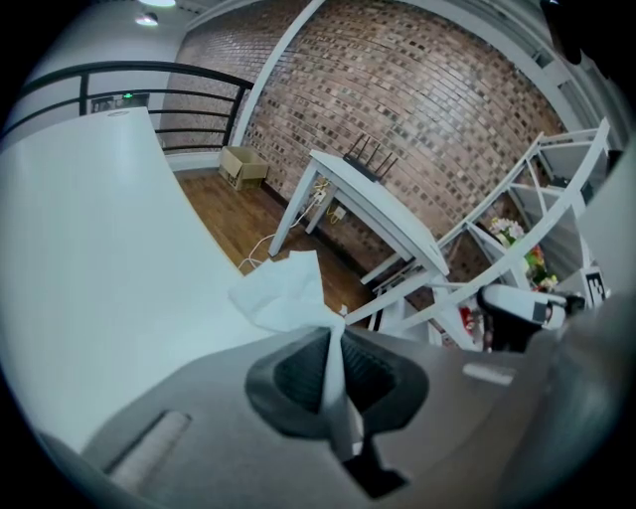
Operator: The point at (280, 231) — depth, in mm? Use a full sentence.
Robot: From the lens, the point at (280, 231) is about 873 mm away.
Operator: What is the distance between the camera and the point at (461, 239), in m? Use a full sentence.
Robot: The z-distance from the camera to the point at (461, 239) is 0.849 m.
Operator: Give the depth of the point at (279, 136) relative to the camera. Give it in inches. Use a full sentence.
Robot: In this image, the depth of the point at (279, 136) is roughly 45.1 in.
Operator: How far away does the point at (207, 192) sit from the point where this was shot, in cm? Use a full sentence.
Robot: The distance from the camera to the point at (207, 192) is 104.7 cm.
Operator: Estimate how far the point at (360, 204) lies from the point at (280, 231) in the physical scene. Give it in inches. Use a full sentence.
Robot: A straight line from the point at (280, 231) to the point at (360, 204) would be 19.7 in long.
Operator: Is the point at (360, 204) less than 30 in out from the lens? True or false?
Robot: True.
